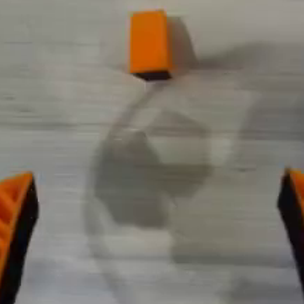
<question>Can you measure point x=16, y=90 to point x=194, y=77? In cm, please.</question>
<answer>About 12.3 centimeters apart.</answer>
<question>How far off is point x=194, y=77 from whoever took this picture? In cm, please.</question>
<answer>Somewhere near 34.7 centimeters.</answer>
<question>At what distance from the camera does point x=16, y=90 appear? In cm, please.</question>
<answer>I'd estimate 35.6 centimeters.</answer>
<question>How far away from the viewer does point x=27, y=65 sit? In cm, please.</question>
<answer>Roughly 35.4 centimeters.</answer>
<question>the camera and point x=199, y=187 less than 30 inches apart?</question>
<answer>yes</answer>
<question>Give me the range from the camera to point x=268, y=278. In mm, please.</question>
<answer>About 356 millimeters from the camera.</answer>
